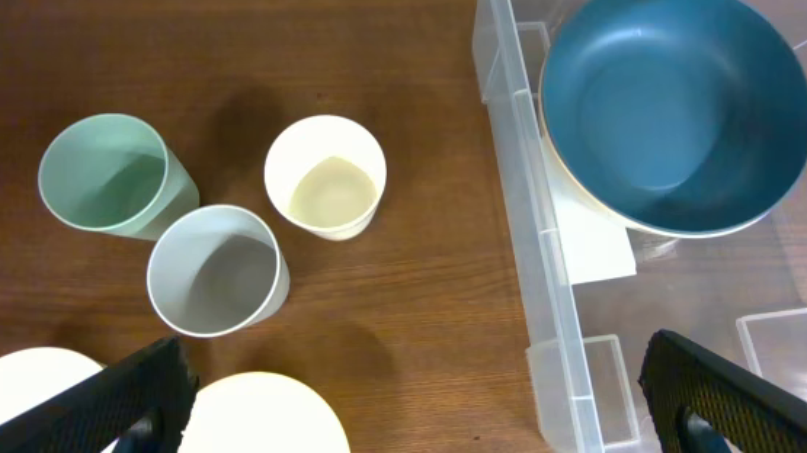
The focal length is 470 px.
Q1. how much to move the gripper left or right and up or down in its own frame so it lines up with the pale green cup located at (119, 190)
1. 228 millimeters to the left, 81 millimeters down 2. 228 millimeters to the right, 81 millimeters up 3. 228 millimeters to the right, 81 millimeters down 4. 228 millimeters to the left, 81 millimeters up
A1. 1

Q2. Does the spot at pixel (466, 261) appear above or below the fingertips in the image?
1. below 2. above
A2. 2

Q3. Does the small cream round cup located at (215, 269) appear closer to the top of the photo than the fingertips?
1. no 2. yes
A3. 2

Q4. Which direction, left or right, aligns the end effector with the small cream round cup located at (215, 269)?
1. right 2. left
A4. 2

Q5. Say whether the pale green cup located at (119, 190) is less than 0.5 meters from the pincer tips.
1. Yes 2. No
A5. 1

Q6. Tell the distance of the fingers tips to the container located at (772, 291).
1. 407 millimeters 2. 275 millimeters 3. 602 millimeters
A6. 1

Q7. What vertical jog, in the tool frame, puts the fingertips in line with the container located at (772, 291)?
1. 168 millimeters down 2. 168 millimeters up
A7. 1

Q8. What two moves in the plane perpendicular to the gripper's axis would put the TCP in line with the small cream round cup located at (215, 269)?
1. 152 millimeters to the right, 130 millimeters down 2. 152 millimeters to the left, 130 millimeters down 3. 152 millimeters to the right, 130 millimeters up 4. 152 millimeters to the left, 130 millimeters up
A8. 2

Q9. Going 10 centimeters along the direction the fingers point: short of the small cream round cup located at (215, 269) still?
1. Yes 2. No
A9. 1

